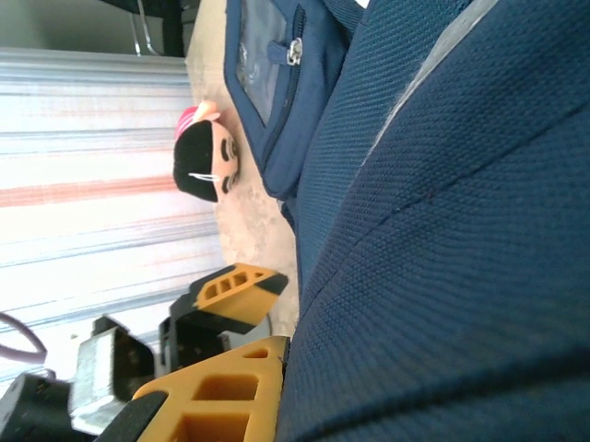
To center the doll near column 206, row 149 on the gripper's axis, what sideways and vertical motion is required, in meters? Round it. 0.12 m left / 0.06 m down
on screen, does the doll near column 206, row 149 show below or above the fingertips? above
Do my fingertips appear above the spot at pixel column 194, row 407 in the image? yes
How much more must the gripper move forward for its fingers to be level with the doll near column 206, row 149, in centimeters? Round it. 41 cm
